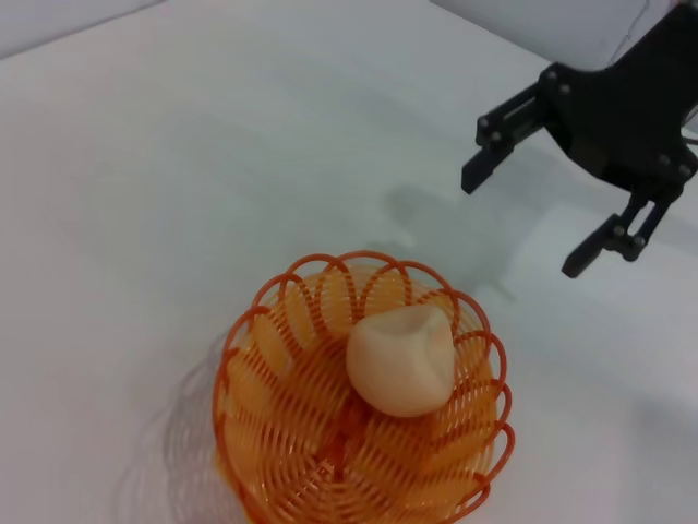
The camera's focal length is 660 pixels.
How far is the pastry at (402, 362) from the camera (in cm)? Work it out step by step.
Real span ≈ 5.5 cm
Opposite edges: (346, 372), (455, 354)
Apparent span = √((455 - 346)² + (372 - 354)²) = 110 px
Depth = focal length × real span / apparent span = 660 × 5.5 / 110 = 33.0 cm
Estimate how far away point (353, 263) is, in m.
0.41
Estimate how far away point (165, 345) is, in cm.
34.1
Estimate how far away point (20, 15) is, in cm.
47.9
